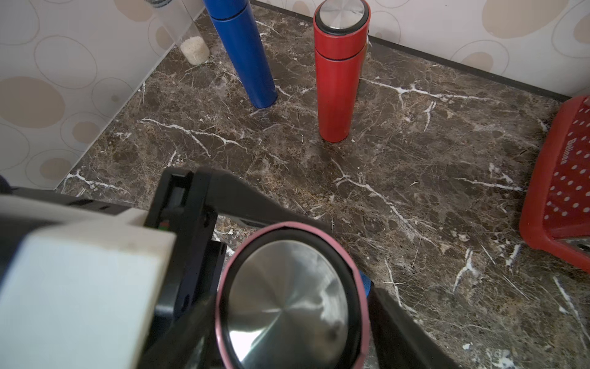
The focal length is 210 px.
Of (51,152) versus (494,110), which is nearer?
(494,110)

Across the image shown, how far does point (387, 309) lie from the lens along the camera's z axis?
7.8 cm

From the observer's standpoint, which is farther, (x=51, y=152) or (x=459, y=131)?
(x=51, y=152)

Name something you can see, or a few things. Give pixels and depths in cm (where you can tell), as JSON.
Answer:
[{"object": "blue cloth", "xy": [366, 283]}, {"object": "steel cap", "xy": [288, 303], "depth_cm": 8.0}]

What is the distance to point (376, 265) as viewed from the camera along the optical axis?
1.153ft

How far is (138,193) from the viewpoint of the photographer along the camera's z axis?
45.8 centimetres

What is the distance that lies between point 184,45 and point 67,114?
333mm

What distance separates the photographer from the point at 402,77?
452 mm

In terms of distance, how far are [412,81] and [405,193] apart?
239 mm

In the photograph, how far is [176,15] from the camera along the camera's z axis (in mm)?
447

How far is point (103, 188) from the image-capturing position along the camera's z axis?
0.47 metres

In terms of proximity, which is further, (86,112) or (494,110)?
(86,112)

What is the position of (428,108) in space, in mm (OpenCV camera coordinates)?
(275, -143, 422)

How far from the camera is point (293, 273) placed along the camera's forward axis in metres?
0.08

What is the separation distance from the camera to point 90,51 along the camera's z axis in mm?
497

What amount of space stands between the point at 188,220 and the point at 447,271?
39.6cm

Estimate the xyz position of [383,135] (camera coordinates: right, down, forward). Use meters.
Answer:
(0.180, -0.090, 0.418)

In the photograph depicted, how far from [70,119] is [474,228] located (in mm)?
910
